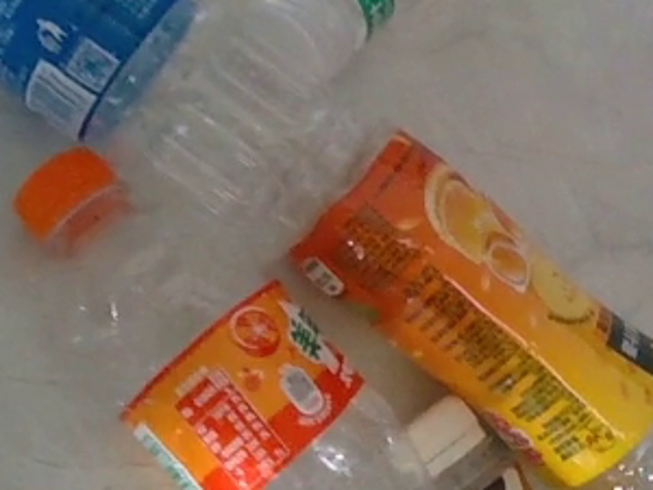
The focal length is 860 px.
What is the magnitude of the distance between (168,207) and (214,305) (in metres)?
0.036

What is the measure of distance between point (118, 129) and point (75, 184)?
0.020 meters

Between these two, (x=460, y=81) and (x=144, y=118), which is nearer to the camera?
(x=144, y=118)

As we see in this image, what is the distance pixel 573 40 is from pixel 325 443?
25.8cm

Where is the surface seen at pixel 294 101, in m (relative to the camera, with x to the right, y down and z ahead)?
(-0.009, -0.044, 0.259)

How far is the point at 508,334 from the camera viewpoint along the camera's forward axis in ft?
0.880

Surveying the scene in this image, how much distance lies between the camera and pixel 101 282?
250mm

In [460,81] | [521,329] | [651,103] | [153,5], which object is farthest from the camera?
[651,103]

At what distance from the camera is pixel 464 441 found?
27.8 cm

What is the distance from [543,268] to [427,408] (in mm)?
59

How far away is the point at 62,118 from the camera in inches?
10.22

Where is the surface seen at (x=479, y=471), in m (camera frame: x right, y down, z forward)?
(0.049, 0.071, 0.275)

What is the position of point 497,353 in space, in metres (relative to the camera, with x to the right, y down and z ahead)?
(0.054, 0.034, 0.270)

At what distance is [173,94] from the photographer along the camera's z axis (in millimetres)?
252

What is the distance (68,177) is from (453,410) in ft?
0.463

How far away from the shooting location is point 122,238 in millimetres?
251

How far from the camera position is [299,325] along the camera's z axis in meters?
0.250

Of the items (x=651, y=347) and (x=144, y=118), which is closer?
(x=144, y=118)

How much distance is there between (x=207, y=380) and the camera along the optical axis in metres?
0.233

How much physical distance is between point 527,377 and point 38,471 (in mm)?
149

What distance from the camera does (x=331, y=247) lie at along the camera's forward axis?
10.49 inches

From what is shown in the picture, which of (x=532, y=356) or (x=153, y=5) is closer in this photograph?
(x=153, y=5)

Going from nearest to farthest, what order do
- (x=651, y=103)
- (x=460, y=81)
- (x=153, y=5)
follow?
(x=153, y=5) < (x=460, y=81) < (x=651, y=103)
